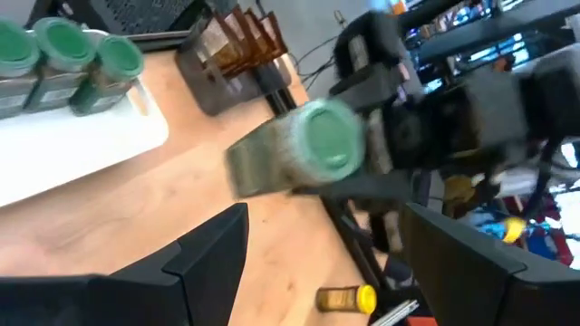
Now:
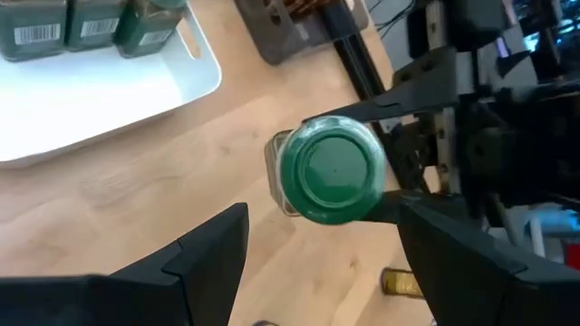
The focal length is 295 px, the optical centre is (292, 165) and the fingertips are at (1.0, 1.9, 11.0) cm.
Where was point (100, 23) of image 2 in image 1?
[60, 91]
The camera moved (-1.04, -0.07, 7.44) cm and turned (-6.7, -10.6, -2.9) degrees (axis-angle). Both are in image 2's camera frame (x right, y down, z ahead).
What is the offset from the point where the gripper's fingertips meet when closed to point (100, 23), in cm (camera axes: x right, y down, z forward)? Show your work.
Same point in image 1: (60, 91)
Lens distortion: small
With the camera's turn undone = (60, 91) rotated by (6.7, 10.6, 2.9) degrees = (136, 54)
Disparity in x = 136 - 100 = 36 px
Pixels from centre = 136 - 292 = -156 px
Depth = (focal length * move right - pixels from centre * move ahead) / disparity = (295 * (-1.04) - (-156) * 7.44) / 36 = (-306.8 - (-1160.64)) / 36 = 853.84 / 36 = 23.7 cm
Right of the camera: about -15.7 cm
Down from the camera: about -11.7 cm
From the fingertips = (right, down, depth) - fingertips = (-15.7, -11.7, 23.7) - (1.0, 1.9, 11.0) = (-16.7, -13.6, 12.7) cm
Would the fingertips close on that exact spot? no
